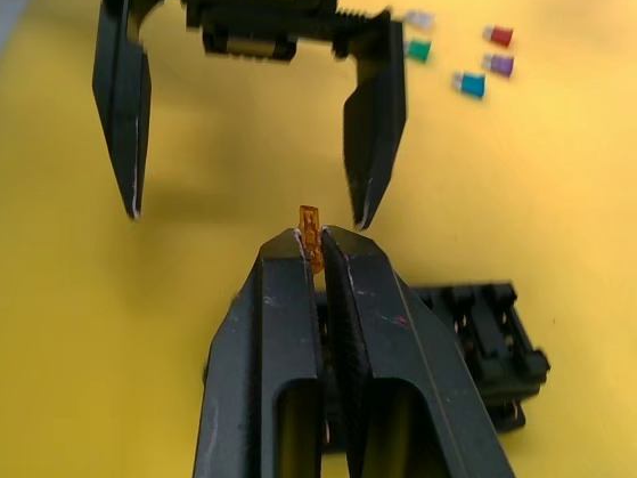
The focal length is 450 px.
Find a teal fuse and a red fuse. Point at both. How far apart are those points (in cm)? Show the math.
Teal fuse: pixel (471, 84), depth ≈ 26.4 cm
Red fuse: pixel (496, 34), depth ≈ 30.9 cm
Difference in the image plane ≈ 6.1 cm
Depth difference = 30.9 - 26.4 = 4.5 cm
Total distance = sqrt(difference in the image plane^2 + depth difference^2) = sqrt(6.1^2 + 4.5^2) = 7.6 cm
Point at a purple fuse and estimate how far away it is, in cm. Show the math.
Position in the image: (496, 63)
Edge pixels: (484, 62), (513, 67)
Size in pixels = sqrt((513 - 484)^2 + (67 - 62)^2) = 29 px
Real size ≈ 1.8 cm
Distance from the camera = focal length * real size / size in pixels = 450 * 1.8 / 29 = 27.9 cm
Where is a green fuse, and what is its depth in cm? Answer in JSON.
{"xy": [415, 48], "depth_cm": 27.8}
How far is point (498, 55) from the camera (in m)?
0.30
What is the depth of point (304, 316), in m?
0.07
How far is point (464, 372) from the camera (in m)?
0.06
